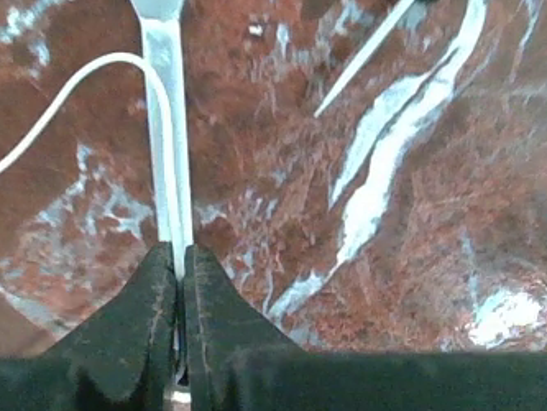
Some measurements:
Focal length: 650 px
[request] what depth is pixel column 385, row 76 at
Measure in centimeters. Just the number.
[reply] 18.9
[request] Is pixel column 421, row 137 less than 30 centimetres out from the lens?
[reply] yes
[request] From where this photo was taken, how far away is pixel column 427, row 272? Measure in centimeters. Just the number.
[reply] 19.3
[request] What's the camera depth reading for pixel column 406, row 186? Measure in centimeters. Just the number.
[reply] 19.1
